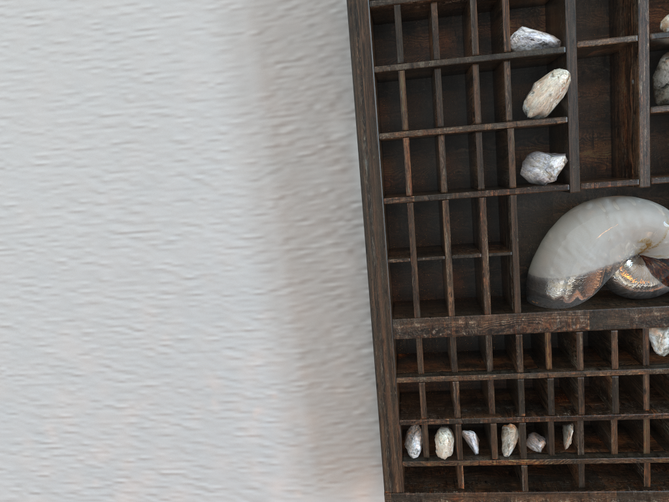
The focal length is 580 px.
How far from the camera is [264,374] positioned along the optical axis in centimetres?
48

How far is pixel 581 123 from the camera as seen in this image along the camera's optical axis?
0.41 metres

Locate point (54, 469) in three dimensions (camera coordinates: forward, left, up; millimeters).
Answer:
(516, 249, -198)

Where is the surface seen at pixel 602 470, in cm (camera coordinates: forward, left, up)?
(43, -20, -16)

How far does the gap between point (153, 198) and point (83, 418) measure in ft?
0.67

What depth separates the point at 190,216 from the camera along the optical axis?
48cm

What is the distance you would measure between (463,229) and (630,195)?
0.39ft

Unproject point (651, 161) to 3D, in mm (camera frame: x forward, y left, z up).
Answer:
(412, -225, 61)

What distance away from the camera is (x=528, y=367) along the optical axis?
0.40m

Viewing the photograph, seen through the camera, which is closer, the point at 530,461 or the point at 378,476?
the point at 530,461

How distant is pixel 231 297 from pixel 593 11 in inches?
13.5

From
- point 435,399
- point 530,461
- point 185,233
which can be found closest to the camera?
point 530,461

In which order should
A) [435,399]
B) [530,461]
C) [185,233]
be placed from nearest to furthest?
[530,461] < [435,399] < [185,233]

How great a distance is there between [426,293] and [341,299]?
0.23 ft

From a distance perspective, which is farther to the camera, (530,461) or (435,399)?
(435,399)

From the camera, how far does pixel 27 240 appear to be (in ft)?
1.63

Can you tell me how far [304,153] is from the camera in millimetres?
461

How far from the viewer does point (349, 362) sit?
473 millimetres

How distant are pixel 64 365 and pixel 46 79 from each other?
9.6 inches

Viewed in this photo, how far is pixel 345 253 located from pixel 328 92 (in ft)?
0.42

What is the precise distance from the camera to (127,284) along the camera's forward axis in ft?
1.61

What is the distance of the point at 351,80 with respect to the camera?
0.45 meters

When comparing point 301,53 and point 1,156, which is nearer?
point 301,53
